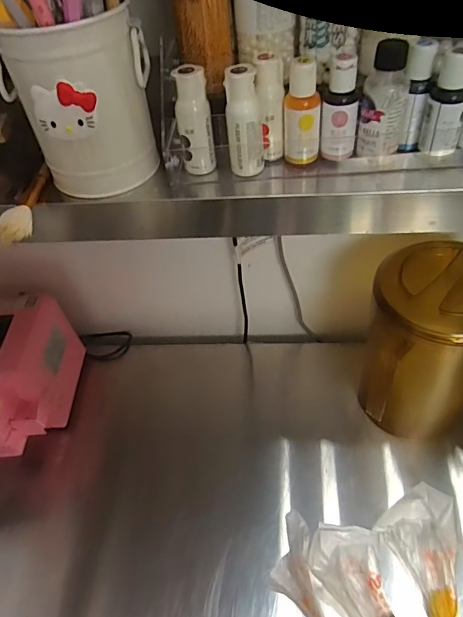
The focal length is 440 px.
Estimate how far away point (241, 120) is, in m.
0.305
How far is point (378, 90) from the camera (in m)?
0.295
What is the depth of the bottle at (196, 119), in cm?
32.4
